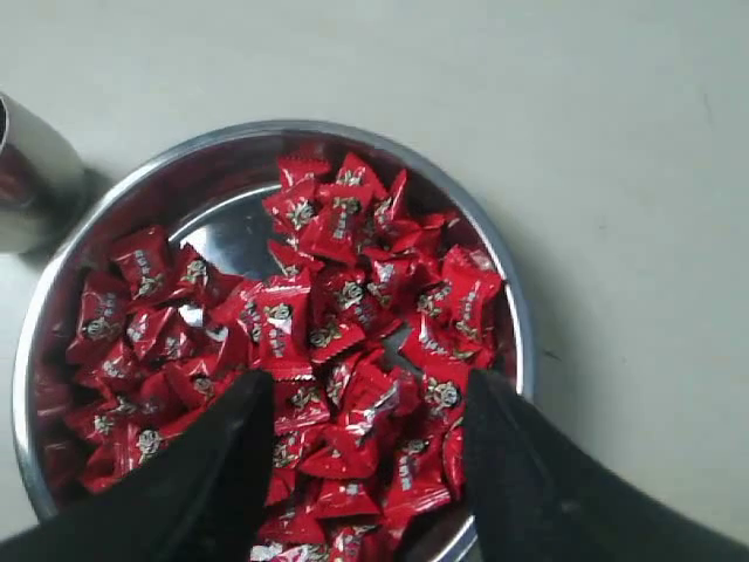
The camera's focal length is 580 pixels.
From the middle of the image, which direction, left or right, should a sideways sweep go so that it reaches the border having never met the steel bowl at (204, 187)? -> right
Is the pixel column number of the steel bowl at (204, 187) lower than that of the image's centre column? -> yes
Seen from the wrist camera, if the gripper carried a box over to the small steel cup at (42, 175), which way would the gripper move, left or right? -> left
